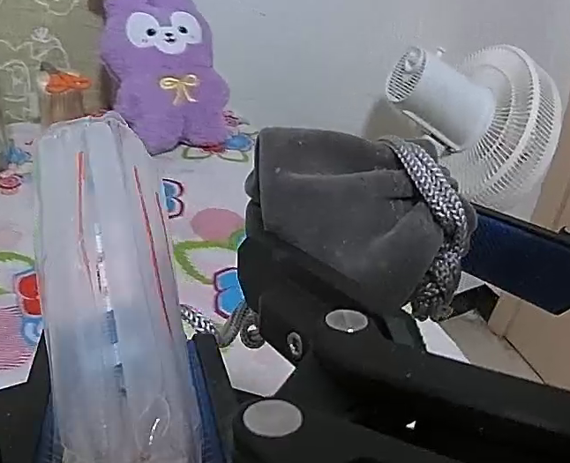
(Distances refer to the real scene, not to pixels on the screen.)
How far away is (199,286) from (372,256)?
0.33 meters

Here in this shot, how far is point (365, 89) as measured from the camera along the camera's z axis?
2.983 ft

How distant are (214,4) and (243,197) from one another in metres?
0.32

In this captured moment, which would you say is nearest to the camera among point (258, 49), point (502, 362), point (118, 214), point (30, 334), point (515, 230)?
point (118, 214)

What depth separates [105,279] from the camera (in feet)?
0.34

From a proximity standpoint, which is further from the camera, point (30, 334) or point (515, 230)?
point (30, 334)

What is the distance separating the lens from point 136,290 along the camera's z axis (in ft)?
0.34

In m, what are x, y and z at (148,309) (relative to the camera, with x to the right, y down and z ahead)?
(-0.026, 0.015, 0.101)

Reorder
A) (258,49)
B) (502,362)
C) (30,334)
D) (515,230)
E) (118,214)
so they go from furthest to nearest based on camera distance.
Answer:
(502,362) > (258,49) > (30,334) > (515,230) > (118,214)

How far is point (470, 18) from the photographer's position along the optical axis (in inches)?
37.30

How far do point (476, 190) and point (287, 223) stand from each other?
0.71m

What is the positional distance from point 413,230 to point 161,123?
508 mm

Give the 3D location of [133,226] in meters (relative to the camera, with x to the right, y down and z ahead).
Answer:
(-0.032, -0.001, 0.114)

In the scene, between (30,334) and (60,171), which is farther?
(30,334)

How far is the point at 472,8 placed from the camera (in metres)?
0.94

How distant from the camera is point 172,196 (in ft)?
1.75

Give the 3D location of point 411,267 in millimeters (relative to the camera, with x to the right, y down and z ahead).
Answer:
(29, 8, 122)

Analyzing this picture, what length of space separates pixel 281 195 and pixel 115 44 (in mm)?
540

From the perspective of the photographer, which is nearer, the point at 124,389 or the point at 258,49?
the point at 124,389

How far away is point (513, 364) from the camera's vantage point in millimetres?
1419

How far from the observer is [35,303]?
1.264ft

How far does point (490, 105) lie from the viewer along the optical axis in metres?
0.78
